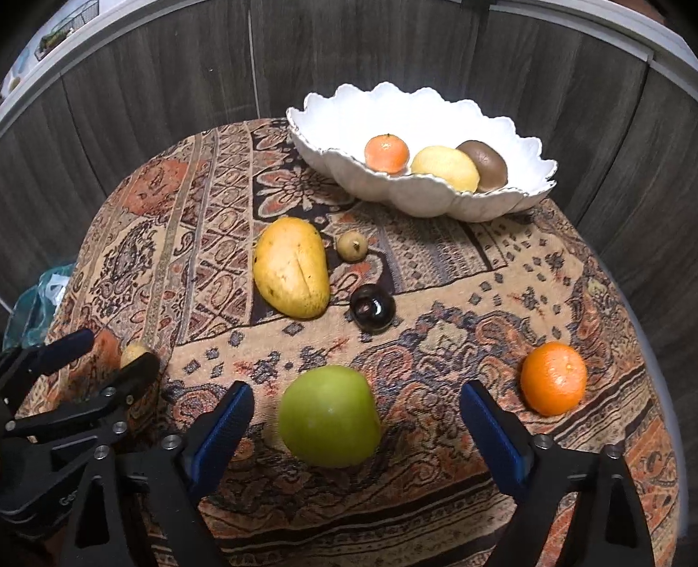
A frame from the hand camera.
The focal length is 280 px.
**how much farther is the spot at pixel (x=459, y=117) compared to the small yellowish fruit @ (x=352, y=247)
Give it in centimetres. Round it. Don't use digits.**
thirteen centimetres

**As seen in the photo, which lies farther from the camera: the kiwi or the spot at pixel (x=307, y=367)?**
the kiwi

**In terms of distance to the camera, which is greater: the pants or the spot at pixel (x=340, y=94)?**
not visible

**Locate a white scalloped bowl with one point.**
(x=443, y=205)

**Judging by depth only, is the spot at pixel (x=539, y=260) nearer to the viewer than the spot at pixel (x=180, y=106)?**
yes

**Point to an orange.**
(x=553, y=378)

